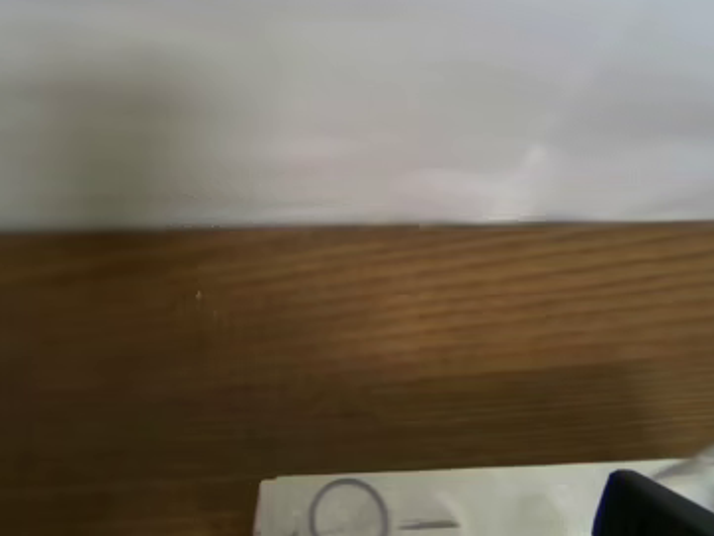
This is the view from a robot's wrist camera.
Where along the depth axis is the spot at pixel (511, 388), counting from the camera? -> About 0.299 m from the camera.
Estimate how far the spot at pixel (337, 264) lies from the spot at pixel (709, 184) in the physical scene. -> Best guess: 0.192 m.
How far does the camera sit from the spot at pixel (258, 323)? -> It's 0.295 m away.
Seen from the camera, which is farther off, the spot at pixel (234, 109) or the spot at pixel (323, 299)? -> I think the spot at pixel (323, 299).
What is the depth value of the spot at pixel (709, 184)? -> Roughly 0.344 m from the viewpoint.
